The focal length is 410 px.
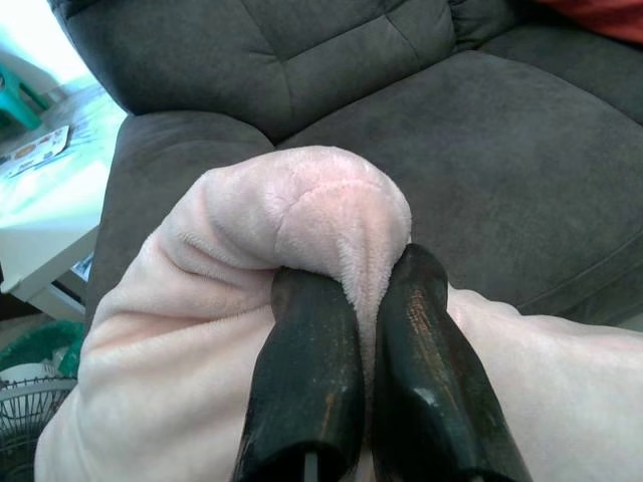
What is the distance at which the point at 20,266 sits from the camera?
93.6 cm

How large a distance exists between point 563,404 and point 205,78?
2.383 feet

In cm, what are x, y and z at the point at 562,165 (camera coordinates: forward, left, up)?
(53.3, -31.4, 9.3)

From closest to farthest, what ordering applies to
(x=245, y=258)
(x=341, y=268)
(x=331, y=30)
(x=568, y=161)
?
(x=341, y=268)
(x=245, y=258)
(x=568, y=161)
(x=331, y=30)

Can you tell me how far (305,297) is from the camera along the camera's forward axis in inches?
2.75

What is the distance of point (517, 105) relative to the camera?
24.43 inches

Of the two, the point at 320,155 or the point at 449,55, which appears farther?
the point at 449,55

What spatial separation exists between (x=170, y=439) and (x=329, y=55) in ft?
2.50

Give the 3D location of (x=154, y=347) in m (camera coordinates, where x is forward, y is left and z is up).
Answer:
(0.115, 0.048, -0.032)

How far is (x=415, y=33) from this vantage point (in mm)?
802

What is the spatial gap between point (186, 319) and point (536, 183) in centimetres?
52.3

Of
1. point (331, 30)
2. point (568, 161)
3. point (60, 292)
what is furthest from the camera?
point (60, 292)

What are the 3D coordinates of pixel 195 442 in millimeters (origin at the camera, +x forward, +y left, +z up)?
(108, 34, -55)

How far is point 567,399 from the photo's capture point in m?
0.13

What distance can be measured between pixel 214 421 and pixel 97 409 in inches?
1.39

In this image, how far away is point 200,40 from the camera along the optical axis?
2.272ft

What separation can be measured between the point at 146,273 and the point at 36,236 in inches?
43.20

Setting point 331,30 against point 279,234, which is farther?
point 331,30

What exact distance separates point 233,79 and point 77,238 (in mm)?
544

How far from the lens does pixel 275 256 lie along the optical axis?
83 millimetres

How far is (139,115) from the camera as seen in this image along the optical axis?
753mm

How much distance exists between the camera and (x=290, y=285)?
0.08m

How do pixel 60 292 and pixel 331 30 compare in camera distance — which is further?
pixel 60 292
